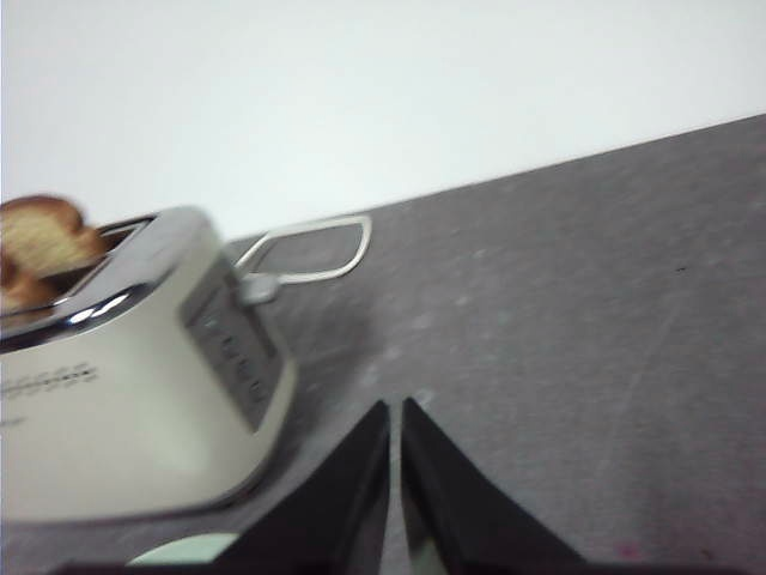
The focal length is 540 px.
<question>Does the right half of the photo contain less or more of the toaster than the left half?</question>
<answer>Less.</answer>
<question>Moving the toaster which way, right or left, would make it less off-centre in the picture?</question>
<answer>Right.</answer>
